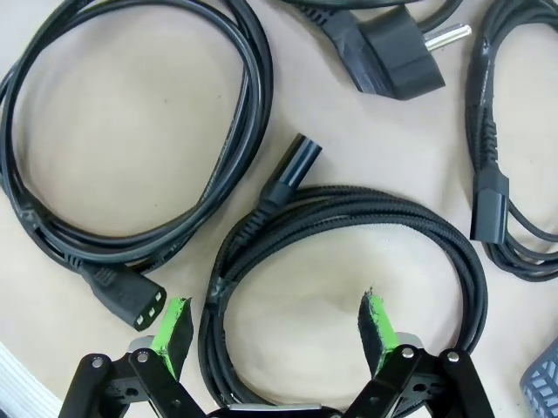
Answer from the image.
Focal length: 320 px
Along the viewing direction, how far away is the spot at pixel x=37, y=167?
Options: 0.141 m | 0.039 m | 0.074 m
=> 0.141 m
Please compare the spot at pixel x=315, y=138 and the spot at pixel x=226, y=353 and say which is nearer to the camera.
Options: the spot at pixel x=226, y=353 | the spot at pixel x=315, y=138
=> the spot at pixel x=315, y=138
Compare the depth of the spot at pixel x=319, y=146 and the spot at pixel x=196, y=239. Which is farther?
Options: the spot at pixel x=319, y=146 | the spot at pixel x=196, y=239
=> the spot at pixel x=196, y=239
Estimate, in the real 3D scene, the distance from the spot at pixel x=196, y=239 to the spot at pixel x=319, y=146.
Options: 0.034 m | 0.016 m | 0.074 m
=> 0.074 m
If you stretched a string from the spot at pixel x=37, y=167 straight to the spot at pixel x=456, y=147, how long would it be?
Options: 0.226 m | 0.111 m
=> 0.226 m
How far is the spot at pixel x=145, y=46 from me, looking through this camera?
Options: 0.225 m | 0.126 m
=> 0.126 m
